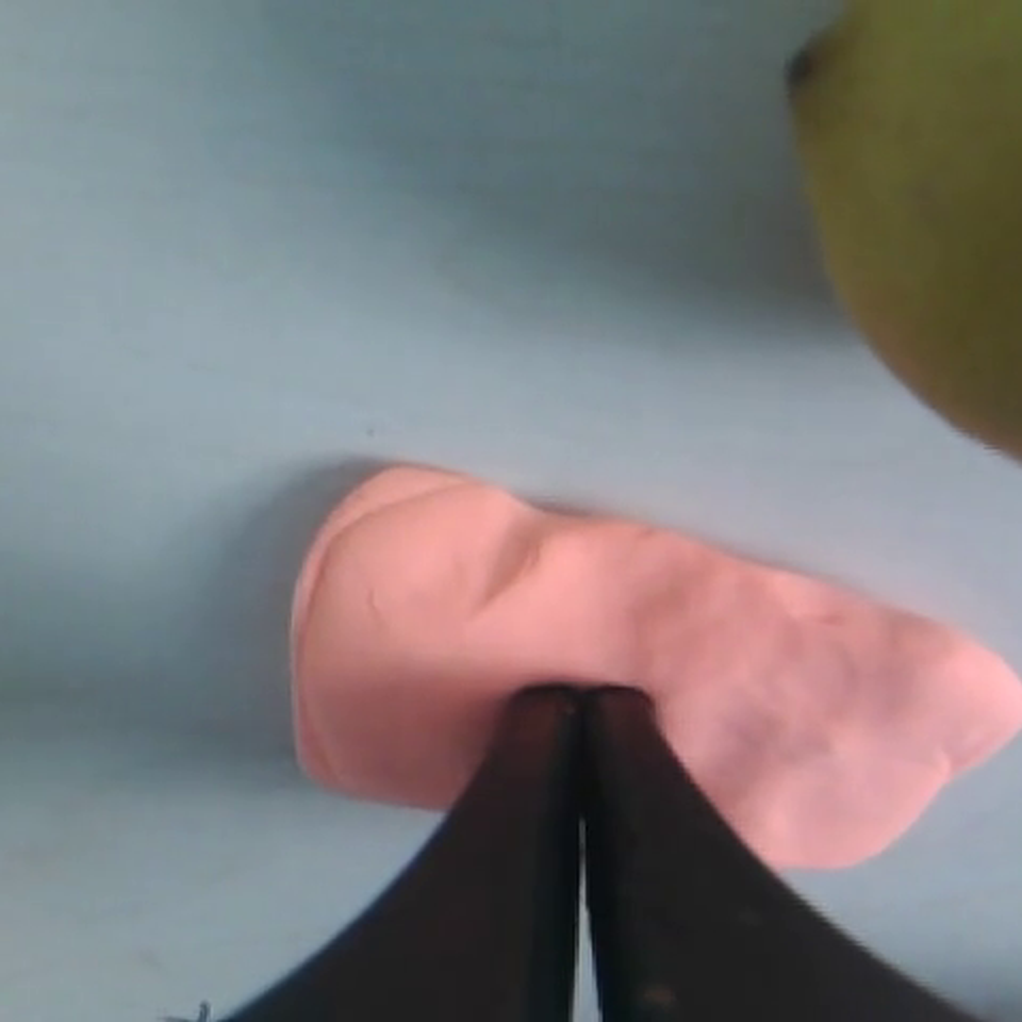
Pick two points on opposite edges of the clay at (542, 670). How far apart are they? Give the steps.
Real span ≈ 7.6 cm
Edge pixels: (294, 605), (951, 778)
Apparent span = √((951 - 294)² + (778 - 605)²) = 679 px
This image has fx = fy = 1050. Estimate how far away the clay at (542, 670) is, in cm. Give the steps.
Depth = focal length × real span / apparent span = 1050 × 7.6 / 679 = 11.8 cm
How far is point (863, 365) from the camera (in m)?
0.110
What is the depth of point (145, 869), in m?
0.133
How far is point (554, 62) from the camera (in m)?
0.100
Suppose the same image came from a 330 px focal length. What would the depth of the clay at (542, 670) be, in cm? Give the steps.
Depth = focal length × real span / apparent span = 330 × 7.6 / 679 = 3.7 cm
